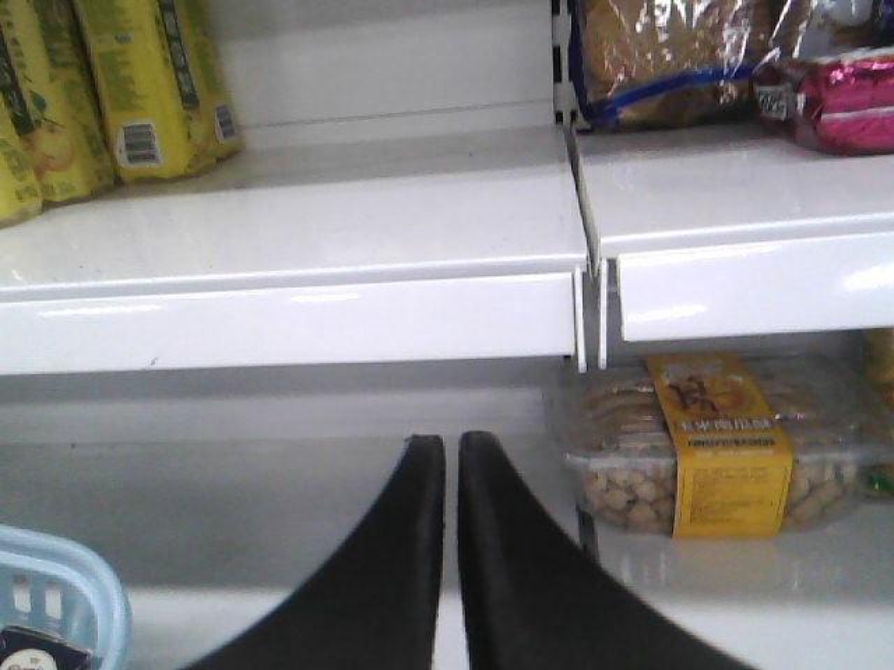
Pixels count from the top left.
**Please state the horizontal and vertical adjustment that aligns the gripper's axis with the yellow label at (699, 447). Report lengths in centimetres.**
right by 17.5 cm; down by 18.4 cm

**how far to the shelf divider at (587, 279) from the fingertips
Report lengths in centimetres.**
13.7 cm

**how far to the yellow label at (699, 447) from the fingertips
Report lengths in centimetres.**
39.5 cm

